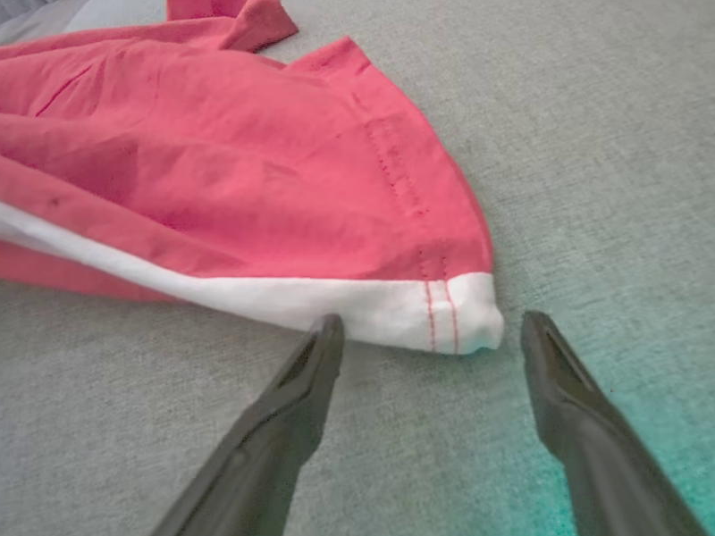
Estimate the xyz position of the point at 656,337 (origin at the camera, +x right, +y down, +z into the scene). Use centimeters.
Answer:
(7.5, 1.7, 10.0)

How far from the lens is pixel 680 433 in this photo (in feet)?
0.287

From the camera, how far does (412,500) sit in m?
0.100

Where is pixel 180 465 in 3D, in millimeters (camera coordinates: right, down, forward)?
(-46, 52, 120)

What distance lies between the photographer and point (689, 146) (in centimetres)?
13.0

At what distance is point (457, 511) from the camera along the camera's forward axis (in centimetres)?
9.5

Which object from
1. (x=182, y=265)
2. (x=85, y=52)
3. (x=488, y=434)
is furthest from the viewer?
(x=85, y=52)

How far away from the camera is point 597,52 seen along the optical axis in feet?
0.570

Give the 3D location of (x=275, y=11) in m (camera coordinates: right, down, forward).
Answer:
(-0.043, -0.137, 0.250)

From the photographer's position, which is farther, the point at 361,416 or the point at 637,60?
the point at 637,60

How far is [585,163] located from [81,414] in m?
0.172

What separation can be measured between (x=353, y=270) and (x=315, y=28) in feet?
0.663

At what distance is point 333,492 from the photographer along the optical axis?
0.348ft

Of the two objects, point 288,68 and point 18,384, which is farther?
point 288,68

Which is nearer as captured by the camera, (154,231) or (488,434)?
(488,434)

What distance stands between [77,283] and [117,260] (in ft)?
0.103

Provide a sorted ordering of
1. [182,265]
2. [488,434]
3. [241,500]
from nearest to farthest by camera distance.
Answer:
[241,500] < [488,434] < [182,265]

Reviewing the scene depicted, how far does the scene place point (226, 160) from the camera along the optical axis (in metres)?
0.148

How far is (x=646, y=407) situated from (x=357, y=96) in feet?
0.439

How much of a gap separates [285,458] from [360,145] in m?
0.098

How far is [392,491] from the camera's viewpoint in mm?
102

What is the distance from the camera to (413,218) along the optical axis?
0.123 m

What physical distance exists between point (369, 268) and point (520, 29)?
0.521 feet
